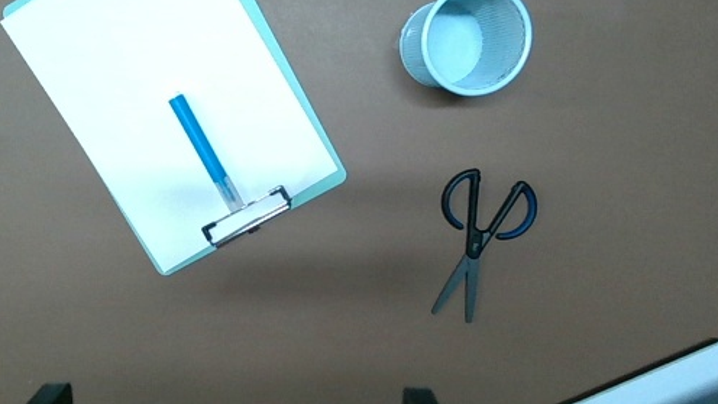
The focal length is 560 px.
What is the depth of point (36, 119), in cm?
56.3
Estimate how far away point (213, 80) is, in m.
0.553
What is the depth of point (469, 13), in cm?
53.1
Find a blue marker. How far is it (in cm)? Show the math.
Location: (200, 144)
Edges: (175, 98), (238, 209)
Span in pixels = √((238 - 175)² + (209 - 98)²) = 128 px
True span ≈ 12.7 cm
Distance from the camera = focal length · true span / span in pixels = 560 · 12.7 / 128 = 55.6 cm
